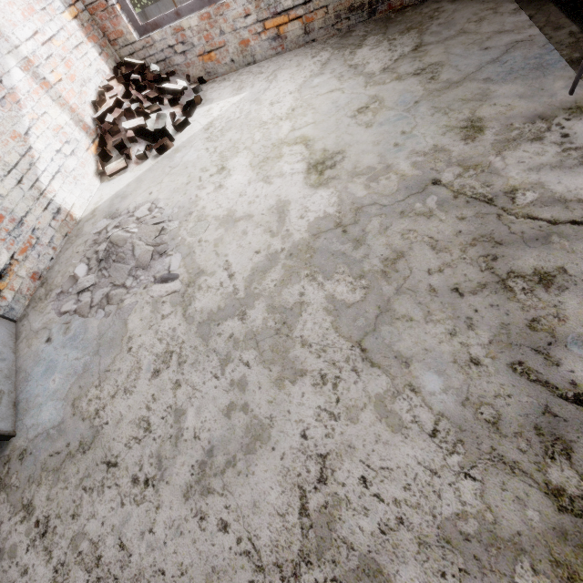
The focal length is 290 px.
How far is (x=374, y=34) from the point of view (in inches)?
133

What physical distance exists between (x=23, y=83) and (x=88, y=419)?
3.41m

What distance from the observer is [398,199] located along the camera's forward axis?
2.01m

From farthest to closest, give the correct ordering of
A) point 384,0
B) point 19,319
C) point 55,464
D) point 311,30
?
point 311,30, point 384,0, point 19,319, point 55,464

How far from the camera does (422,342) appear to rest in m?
1.48

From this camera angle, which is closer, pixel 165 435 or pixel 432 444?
pixel 432 444

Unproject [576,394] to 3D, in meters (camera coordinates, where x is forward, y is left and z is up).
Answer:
(1.19, -1.16, -0.42)

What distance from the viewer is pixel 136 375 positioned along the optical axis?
195 cm

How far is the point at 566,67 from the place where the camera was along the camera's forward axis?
7.02 feet

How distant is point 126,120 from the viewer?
12.1ft

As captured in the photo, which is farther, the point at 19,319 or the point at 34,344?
the point at 19,319

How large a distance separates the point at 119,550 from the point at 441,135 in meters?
3.24

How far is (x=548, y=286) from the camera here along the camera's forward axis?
1.43 metres

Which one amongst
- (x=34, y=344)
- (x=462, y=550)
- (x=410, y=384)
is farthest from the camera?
(x=34, y=344)

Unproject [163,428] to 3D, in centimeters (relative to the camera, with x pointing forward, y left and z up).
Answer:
(169, 74, -80)

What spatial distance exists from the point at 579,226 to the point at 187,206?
285cm

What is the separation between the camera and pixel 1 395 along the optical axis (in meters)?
2.12

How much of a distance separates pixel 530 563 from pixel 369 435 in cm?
64

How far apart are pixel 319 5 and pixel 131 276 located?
3841 mm

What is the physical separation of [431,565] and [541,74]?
3171 millimetres

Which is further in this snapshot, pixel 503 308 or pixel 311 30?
pixel 311 30

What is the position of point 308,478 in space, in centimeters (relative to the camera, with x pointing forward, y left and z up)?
(134, -8, -86)

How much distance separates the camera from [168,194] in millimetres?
3008
